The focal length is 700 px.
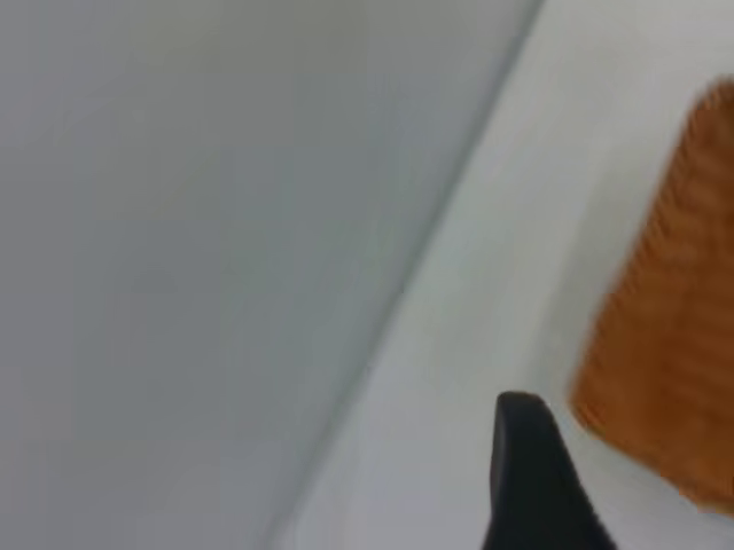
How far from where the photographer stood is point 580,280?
0.528 m

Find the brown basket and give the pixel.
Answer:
(671, 343)

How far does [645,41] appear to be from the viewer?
564 mm

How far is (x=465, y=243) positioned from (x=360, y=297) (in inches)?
4.59

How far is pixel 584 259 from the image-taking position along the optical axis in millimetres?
533

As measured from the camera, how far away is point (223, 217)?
1.794 ft

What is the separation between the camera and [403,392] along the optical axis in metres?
0.622

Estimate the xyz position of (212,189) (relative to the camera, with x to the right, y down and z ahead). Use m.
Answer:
(-0.123, -0.071, 0.533)

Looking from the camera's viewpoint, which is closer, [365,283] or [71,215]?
[71,215]

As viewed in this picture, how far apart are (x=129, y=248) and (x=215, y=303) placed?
0.292 ft

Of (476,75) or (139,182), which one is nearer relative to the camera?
(139,182)

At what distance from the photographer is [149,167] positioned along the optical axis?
1.626ft

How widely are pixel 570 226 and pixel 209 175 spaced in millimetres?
280

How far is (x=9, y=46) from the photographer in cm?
40.2

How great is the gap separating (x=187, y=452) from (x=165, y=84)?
301 mm

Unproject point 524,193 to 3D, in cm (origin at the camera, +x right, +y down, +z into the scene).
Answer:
(12.7, -7.7, 59.7)

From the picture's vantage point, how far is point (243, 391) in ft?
2.017
